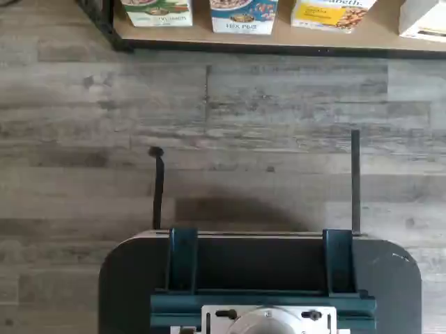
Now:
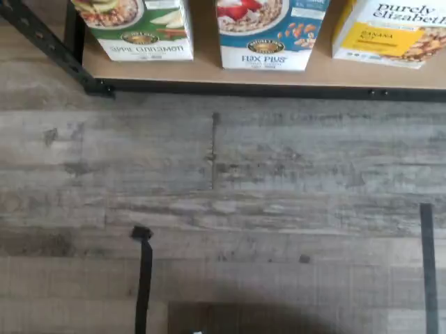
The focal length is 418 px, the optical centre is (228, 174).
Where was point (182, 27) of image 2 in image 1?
[186, 4]
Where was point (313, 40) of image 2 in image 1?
[273, 14]
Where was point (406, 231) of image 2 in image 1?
[341, 149]
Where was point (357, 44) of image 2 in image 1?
[304, 16]
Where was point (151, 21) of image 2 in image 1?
[166, 1]
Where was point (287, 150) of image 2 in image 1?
[259, 93]
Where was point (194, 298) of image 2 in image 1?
[193, 195]
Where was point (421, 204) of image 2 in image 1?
[352, 130]
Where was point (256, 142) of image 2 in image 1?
[238, 86]
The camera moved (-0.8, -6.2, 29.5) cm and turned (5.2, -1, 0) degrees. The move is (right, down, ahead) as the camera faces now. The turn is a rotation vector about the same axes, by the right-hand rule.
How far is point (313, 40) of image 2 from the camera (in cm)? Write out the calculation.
In image 1: (273, 14)
Lens distortion: small
With the camera's turn undone = (273, 14) rotated by (-5.2, 1, 0) degrees = (279, 56)
Shift in x = 279 - 313 = -34 px
Pixels from centre = 279 - 228 = 51 px
Depth = (focal length * move right - pixels from centre * move ahead) / shift = (418 * (-0.8) - 51 * 29.5) / (-34) = (-334.4 - 1504.5) / (-34) = -1838.9 / (-34) = 54.1 cm
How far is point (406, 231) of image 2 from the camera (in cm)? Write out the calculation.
In image 1: (341, 149)
Lens distortion: small
With the camera's turn undone = (341, 149) rotated by (-5.2, 1, 0) degrees = (349, 187)
Shift in x = 349 - 406 = -57 px
Pixels from centre = 349 - 228 = 121 px
Depth = (focal length * move right - pixels from centre * move ahead) / shift = (418 * (-0.8) - 121 * 29.5) / (-57) = (-334.4 - 3569.5) / (-57) = -3903.9 / (-57) = 68.5 cm
